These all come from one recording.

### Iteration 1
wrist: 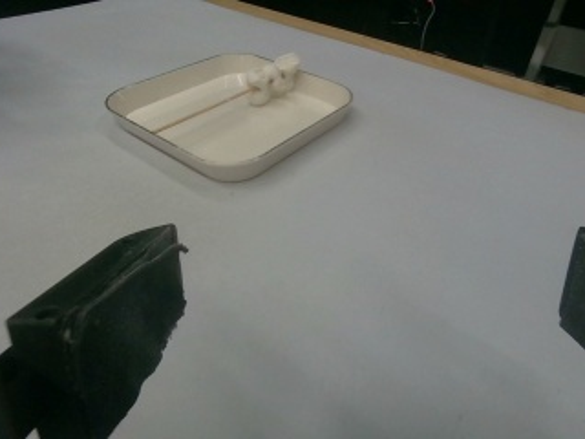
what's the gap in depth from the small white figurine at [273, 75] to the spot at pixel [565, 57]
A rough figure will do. 103 cm.
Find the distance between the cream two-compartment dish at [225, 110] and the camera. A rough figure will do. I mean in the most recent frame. 33 cm.

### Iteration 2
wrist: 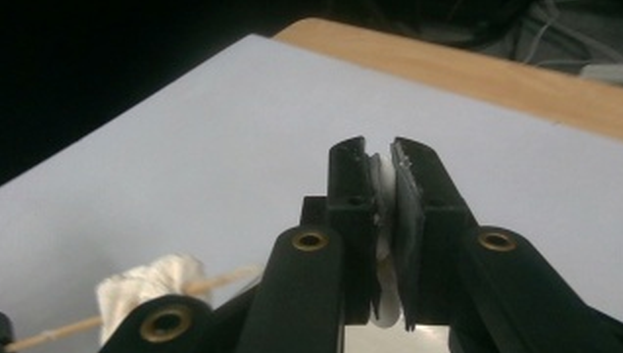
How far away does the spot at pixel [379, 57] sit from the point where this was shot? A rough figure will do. 49 cm.
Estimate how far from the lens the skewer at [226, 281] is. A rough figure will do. 29 cm.
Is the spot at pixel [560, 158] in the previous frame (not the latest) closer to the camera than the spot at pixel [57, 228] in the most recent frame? Yep.

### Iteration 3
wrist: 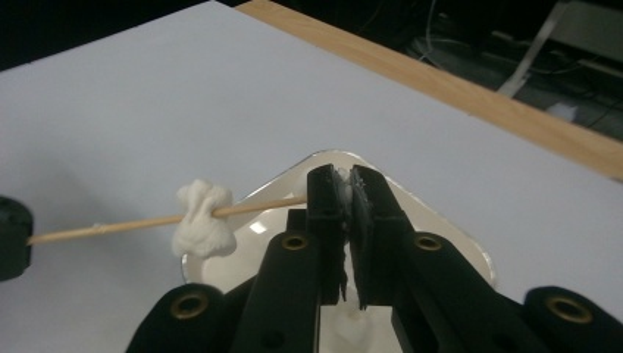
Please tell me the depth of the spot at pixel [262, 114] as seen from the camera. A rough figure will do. 31 cm.

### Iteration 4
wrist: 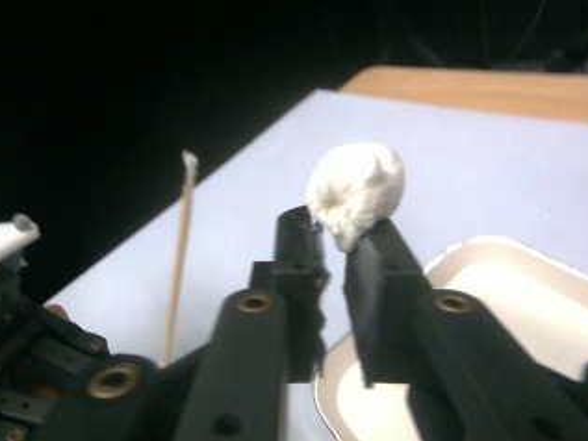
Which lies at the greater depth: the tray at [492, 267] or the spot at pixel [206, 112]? The spot at pixel [206, 112].
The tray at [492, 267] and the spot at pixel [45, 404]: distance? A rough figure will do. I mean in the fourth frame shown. 25 cm.
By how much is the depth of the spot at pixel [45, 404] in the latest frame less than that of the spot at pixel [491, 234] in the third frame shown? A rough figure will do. 6 cm.
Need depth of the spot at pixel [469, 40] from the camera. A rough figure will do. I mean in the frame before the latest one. 153 cm.
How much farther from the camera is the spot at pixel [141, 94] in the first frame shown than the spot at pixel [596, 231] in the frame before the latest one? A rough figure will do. 9 cm.
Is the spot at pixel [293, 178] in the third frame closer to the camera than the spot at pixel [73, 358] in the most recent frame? Nope.
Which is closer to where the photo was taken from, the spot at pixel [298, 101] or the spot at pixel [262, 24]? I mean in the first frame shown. The spot at pixel [298, 101].
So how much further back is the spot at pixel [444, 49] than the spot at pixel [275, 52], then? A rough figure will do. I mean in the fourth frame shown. 25 cm.
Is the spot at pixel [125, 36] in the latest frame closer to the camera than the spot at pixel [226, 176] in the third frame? Nope.
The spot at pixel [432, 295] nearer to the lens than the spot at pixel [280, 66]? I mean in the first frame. Yep.
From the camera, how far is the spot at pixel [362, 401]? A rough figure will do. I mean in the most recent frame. 22 cm.
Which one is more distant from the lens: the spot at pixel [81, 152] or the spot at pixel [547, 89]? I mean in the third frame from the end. The spot at pixel [81, 152].
